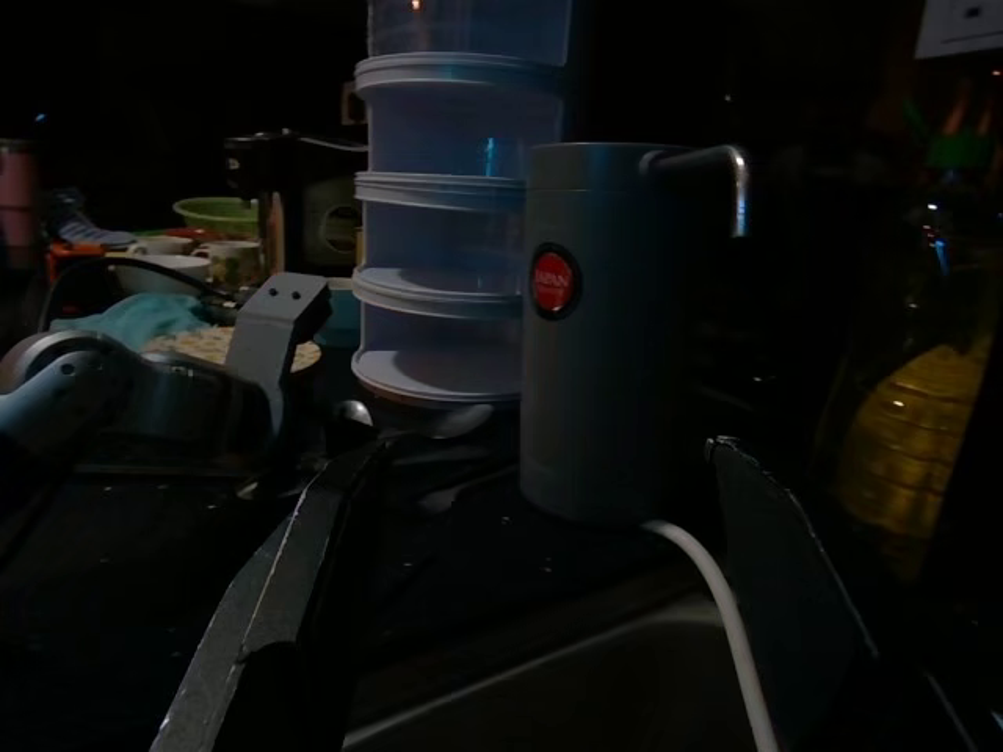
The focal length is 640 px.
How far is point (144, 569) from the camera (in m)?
0.338
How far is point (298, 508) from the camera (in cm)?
8.2
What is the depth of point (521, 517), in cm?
42.3
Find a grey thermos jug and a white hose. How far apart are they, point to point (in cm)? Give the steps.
Grey thermos jug: at (618, 212), depth ~ 36.2 cm
White hose: at (674, 533), depth ~ 40.7 cm
Difference across the image ~ 20.0 cm
Depth difference = 40.7 - 36.2 = 4.5 cm
Straight-line distance = sqrt(difference across the image**2 + depth difference**2) = sqrt(20.0**2 + 4.5**2) = 20.5 cm
